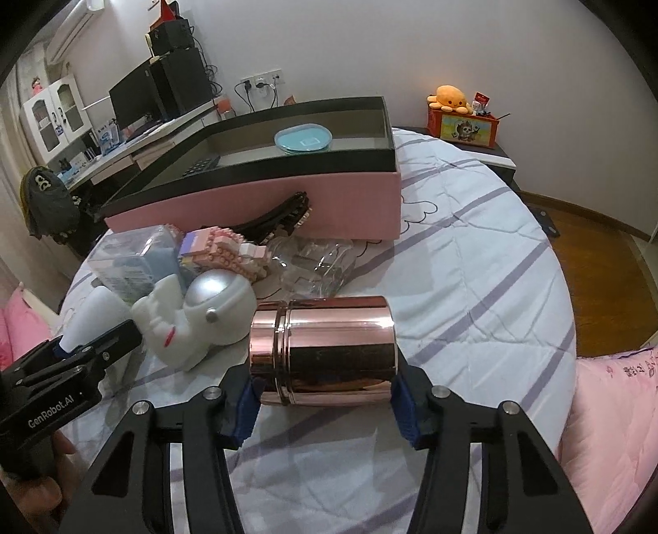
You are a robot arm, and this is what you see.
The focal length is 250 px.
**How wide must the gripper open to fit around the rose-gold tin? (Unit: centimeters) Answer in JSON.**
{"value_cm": 5.4}

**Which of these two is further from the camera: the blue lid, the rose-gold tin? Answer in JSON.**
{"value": "blue lid"}

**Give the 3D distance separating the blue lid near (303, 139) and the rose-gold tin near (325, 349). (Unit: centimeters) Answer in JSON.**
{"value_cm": 20.5}

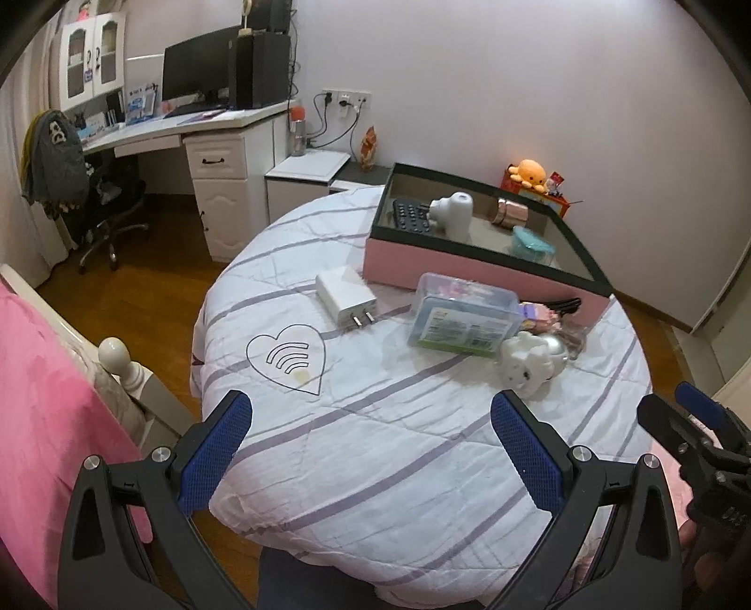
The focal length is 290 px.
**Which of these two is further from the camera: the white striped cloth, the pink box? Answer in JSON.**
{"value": "pink box"}

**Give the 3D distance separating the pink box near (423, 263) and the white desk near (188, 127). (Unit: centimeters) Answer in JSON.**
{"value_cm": 116.7}

